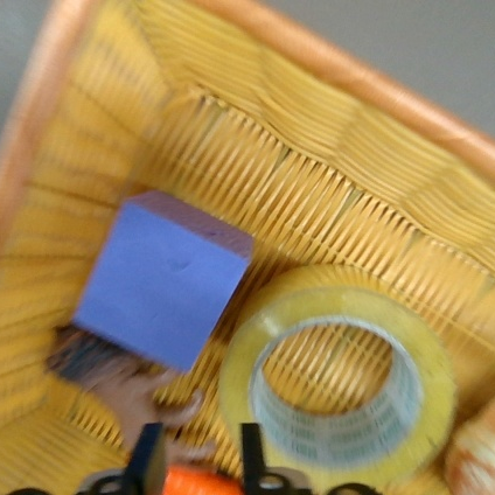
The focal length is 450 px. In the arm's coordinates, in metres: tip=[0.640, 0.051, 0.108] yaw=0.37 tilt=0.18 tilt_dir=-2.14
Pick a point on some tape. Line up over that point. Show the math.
Tape: pixel (375, 443)
Where the gripper would land: (225, 378)
Offset right in the image ≈ 0.076 m
Offset up in the image ≈ -0.039 m
Image right, in the arm's axes = (cos(yaw), sin(yaw)) = (cos(0.37), sin(0.37)) = (0.932, 0.362)
Image up, in the arm's axes = (-sin(yaw), cos(yaw)) = (-0.362, 0.932)
Move = offset right * image right + offset up * image up = 0.076 * (0.932, 0.362) + (-0.039) * (-0.362, 0.932) = (0.085, -0.009) m
Target = tip + move = (0.640, 0.051) + (0.085, -0.009) = (0.725, 0.042) m
Length of the move = sqrt(0.085^2 + (-0.009)^2) = 0.085 m
Lined up to begin with (within 0.02 m)? 0.085 >= 0.02, so no
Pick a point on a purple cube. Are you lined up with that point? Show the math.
Purple cube: pixel (171, 267)
Where the gripper would land: (225, 378)
Offset right in the image ≈ -0.020 m
Offset up in the image ≈ 0.058 m
Image right, in the arm's axes = (cos(yaw), sin(yaw)) = (cos(0.37), sin(0.37)) = (0.932, 0.362)
Image up, in the arm's axes = (-sin(yaw), cos(yaw)) = (-0.362, 0.932)
Move = offset right * image right + offset up * image up = -0.020 * (0.932, 0.362) + 0.058 * (-0.362, 0.932) = (-0.040, 0.047) m
Target = tip + move = (0.640, 0.051) + (-0.040, 0.047) = (0.600, 0.098) m
Length of the move = sqrt((-0.040)^2 + 0.047^2) = 0.062 m
Lined up (within 0.02 m)? 0.062 >= 0.02, so no
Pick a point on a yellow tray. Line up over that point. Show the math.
Yellow tray: pixel (214, 104)
Where the gripper would land: (225, 378)
Offset right in the image ≈ -0.009 m
Offset up in the image ≈ 0.132 m
Image right, in the arm's axes = (cos(yaw), sin(yaw)) = (cos(0.37), sin(0.37)) = (0.932, 0.362)
Image up, in the arm's axes = (-sin(yaw), cos(yaw)) = (-0.362, 0.932)
Move = offset right * image right + offset up * image up = -0.009 * (0.932, 0.362) + 0.132 * (-0.362, 0.932) = (-0.056, 0.120) m
Target = tip + move = (0.640, 0.051) + (-0.056, 0.120) = (0.584, 0.171) m
Length of the move = sqrt((-0.056)^2 + 0.120^2) = 0.132 m
Lined up to begin with (within 0.02 m)? 0.132 >= 0.02, so no
